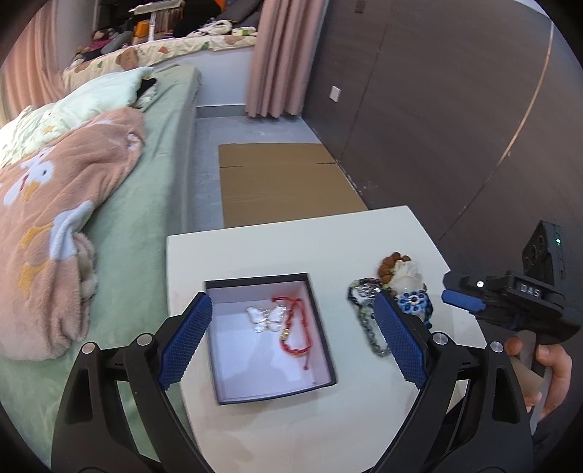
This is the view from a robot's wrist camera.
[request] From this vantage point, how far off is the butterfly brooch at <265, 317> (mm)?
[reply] Maybe 245 mm.
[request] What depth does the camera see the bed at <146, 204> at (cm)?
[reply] About 32.4 cm from the camera.
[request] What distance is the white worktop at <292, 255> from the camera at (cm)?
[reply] Looks like 31.0 cm.
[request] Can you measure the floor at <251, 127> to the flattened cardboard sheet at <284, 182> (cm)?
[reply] Approximately 64.5 cm.
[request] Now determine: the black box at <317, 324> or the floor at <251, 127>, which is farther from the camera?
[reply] The floor sits farther back.
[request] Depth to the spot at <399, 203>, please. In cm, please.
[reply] Roughly 88.6 cm.
